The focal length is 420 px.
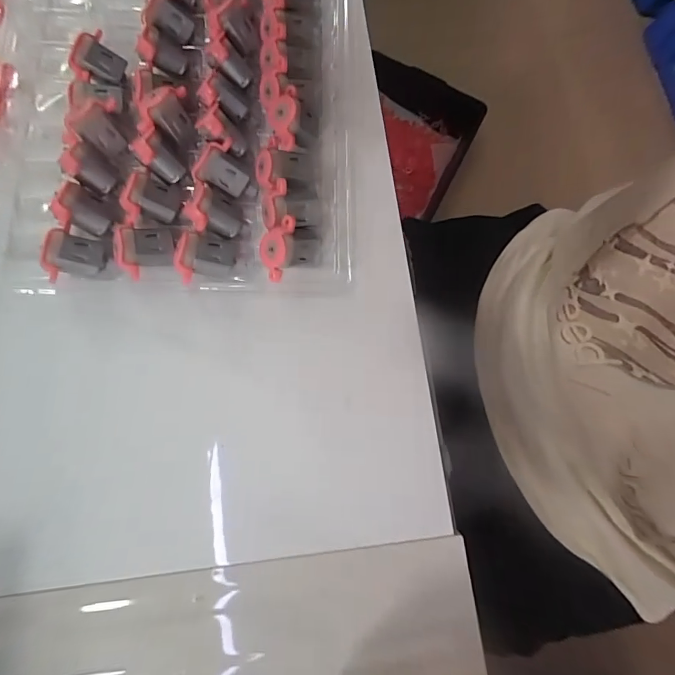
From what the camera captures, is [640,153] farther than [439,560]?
Yes

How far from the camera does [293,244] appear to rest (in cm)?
20.0

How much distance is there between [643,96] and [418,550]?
47.10 inches

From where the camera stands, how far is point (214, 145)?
0.198 meters

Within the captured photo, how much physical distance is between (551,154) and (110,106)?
1.199 meters

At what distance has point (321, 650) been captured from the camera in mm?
213

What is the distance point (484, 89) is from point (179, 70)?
1001 mm

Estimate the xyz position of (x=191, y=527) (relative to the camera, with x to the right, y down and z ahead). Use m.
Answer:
(-0.075, 0.091, 0.213)

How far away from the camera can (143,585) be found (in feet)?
0.672

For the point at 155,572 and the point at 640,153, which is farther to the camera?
the point at 640,153

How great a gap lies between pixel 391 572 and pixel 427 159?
1.060 m

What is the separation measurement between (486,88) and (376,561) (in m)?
1.103

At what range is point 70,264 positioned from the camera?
0.632 feet

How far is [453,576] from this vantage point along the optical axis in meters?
0.223

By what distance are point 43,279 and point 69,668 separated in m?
0.178

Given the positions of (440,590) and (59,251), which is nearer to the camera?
(59,251)

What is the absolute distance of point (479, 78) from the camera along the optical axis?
0.963 meters

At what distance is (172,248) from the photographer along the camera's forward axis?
8.07 inches

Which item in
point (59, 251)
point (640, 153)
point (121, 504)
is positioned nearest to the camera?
point (59, 251)

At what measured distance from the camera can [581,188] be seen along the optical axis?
3.806 feet

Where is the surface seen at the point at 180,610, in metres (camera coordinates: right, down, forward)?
(-0.076, 0.125, 0.206)

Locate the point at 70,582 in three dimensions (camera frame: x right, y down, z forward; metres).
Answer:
(-0.127, 0.112, 0.199)

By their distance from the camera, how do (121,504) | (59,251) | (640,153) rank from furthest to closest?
(640,153) → (121,504) → (59,251)
